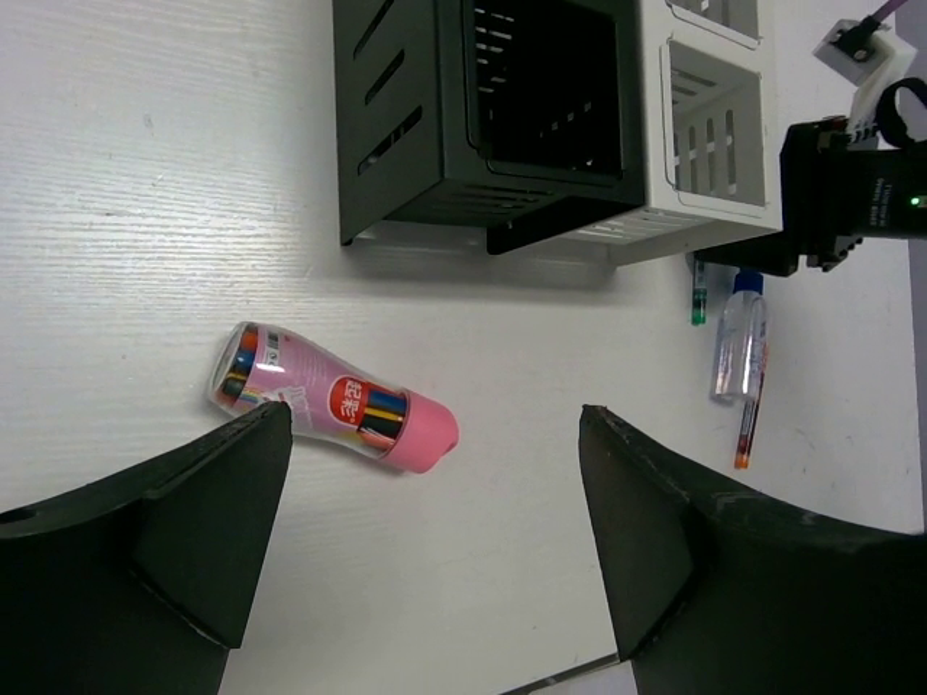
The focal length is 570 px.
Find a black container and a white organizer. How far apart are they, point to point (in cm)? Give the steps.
Black container: at (490, 112), depth ≈ 33.2 cm
White organizer: at (710, 54), depth ≈ 28.9 cm
Difference in the image plane ≈ 11.1 cm
Depth difference = 33.2 − 28.9 = 4.3 cm
Straight-line distance = √(difference in the image plane² + depth difference²) = √(11.1² + 4.3²) = 11.9 cm
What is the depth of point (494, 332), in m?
0.376
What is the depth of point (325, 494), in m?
0.318
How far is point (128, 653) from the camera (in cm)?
7.8
